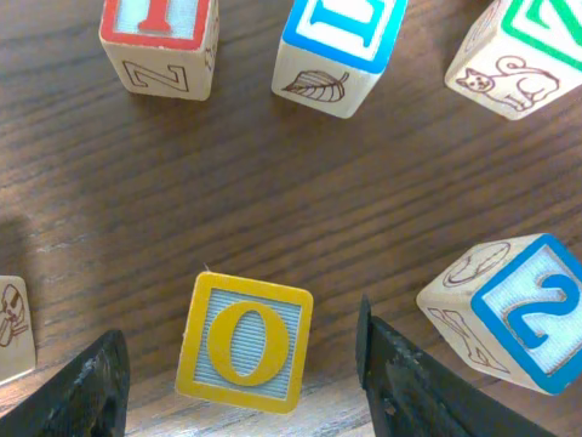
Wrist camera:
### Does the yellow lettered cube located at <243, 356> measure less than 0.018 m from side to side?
nope

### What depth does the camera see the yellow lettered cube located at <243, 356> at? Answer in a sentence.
The yellow lettered cube located at <243, 356> lies at roughly 0.093 m from the camera.

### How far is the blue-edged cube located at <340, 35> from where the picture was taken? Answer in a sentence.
Seen from the camera, the blue-edged cube located at <340, 35> lies at a depth of 0.109 m.

